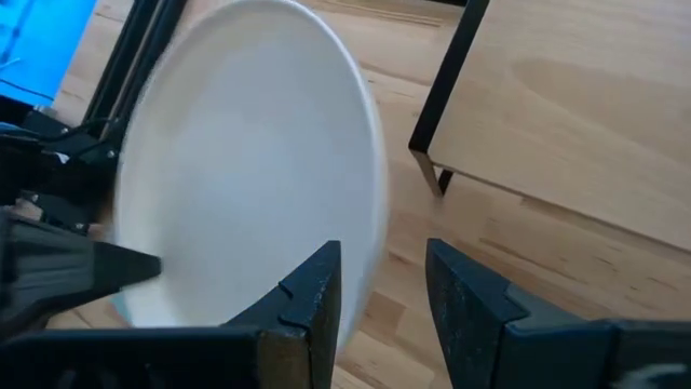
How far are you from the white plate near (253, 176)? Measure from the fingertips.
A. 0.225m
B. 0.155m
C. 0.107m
C
